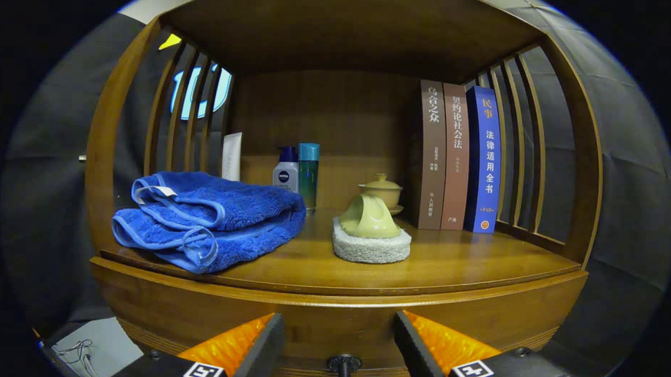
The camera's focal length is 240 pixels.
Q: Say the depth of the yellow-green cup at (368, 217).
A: Depth: 21.1 cm.
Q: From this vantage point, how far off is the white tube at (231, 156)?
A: Estimated at 41.1 cm.
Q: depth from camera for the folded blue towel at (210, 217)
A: It's about 17.8 cm away.
